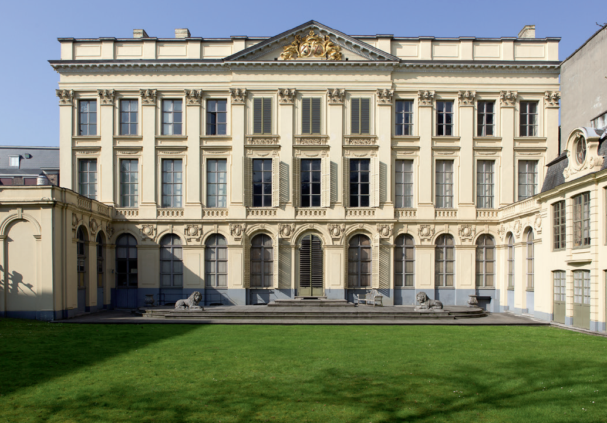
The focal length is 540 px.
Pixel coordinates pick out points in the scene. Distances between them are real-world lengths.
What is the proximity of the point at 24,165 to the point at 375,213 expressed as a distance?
30705 mm

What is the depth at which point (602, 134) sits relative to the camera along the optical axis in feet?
76.1

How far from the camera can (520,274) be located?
30984mm

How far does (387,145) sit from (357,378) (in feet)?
75.1

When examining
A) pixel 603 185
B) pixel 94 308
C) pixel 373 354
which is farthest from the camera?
pixel 94 308

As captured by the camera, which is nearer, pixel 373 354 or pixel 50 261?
pixel 373 354

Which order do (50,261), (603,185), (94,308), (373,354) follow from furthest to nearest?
1. (94,308)
2. (50,261)
3. (603,185)
4. (373,354)

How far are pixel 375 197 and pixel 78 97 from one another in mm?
20314

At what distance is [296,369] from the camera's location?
14656 mm

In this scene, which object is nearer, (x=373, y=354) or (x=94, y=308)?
(x=373, y=354)

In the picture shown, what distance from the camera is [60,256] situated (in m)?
26.9

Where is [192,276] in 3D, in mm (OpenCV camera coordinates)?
(-7042, 4109, 34344)

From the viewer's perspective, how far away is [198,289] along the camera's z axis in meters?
34.3

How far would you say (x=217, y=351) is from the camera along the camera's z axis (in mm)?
17406

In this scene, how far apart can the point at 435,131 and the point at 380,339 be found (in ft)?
61.4

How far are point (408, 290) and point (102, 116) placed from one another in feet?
74.4

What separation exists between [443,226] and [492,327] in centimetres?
1033

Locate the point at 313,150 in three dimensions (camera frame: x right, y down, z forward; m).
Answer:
(0.66, -3.93, 34.78)

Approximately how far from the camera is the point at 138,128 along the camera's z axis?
35.2 m

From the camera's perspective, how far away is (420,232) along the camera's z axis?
3444cm

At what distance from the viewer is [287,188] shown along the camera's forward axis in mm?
34594

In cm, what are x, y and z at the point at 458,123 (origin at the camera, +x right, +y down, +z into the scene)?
(1006, -573, 3509)
